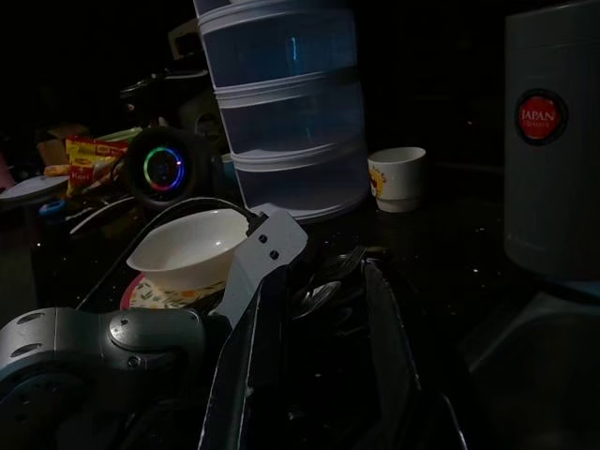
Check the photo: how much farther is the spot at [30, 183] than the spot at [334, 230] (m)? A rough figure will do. 0.57 m
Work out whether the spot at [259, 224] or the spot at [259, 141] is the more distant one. the spot at [259, 141]
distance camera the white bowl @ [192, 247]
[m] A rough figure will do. 0.50 m
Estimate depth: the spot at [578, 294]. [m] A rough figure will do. 0.37 m
